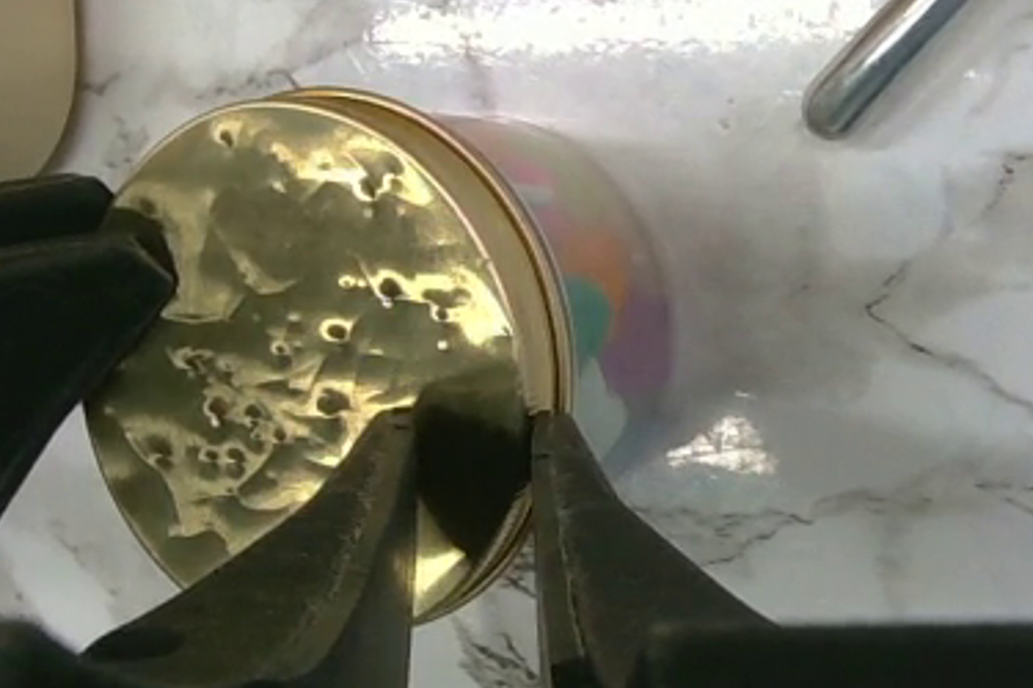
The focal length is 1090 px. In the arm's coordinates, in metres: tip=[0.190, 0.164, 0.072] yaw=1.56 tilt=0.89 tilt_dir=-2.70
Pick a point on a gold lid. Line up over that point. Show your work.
Gold lid: at (359, 273)
Where the gripper would land: (478, 443)
Offset right in the picture ≈ -0.016 m
Offset up in the picture ≈ 0.023 m
Picture right, in the arm's axes = (cos(yaw), sin(yaw)) = (cos(1.56), sin(1.56)) = (0.011, 1.000)
Picture up, in the arm's axes = (-sin(yaw), cos(yaw)) = (-1.000, 0.011)
Move = offset right × picture right + offset up × picture up = -0.016 × (0.011, 1.000) + 0.023 × (-1.000, 0.011) = (-0.023, -0.016) m
Goal = tip + move = (0.190, 0.164) + (-0.023, -0.016) = (0.167, 0.148) m
Length of the move = √((-0.023)² + (-0.016)²) = 0.028 m
Lined up before the move (within 0.02 m)? 0.028 ≥ 0.02, so no
